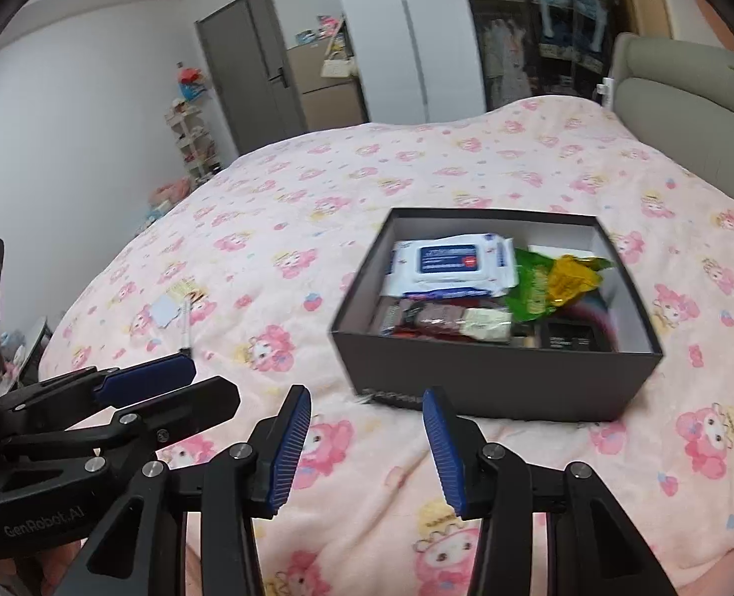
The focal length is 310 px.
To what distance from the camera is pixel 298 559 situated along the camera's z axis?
197 millimetres

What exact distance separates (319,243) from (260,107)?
258.6 centimetres

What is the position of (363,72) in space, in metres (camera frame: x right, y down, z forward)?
(-0.020, -1.470, 1.612)

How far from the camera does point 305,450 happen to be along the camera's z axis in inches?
11.10

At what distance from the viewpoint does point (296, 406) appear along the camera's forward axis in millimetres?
105

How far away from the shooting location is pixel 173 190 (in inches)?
73.74

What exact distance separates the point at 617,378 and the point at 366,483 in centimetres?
24.2

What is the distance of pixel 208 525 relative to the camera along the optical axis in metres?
0.047

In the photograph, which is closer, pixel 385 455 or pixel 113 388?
pixel 113 388

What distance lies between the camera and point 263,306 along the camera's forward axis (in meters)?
0.463

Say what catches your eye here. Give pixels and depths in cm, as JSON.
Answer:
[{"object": "wipes pack", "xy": [449, 266], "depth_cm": 35.8}, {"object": "pink blanket", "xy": [370, 181], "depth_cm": 73.7}, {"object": "box", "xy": [499, 380], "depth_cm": 23.2}]

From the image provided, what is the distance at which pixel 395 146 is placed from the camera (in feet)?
2.988

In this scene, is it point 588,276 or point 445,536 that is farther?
point 588,276

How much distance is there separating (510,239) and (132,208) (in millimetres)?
2467

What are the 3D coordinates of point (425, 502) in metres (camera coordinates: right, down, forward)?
(0.050, 0.174, 0.217)

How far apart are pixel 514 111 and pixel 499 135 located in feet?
0.538

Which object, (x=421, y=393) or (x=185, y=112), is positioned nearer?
(x=421, y=393)

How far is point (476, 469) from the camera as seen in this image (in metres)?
0.070
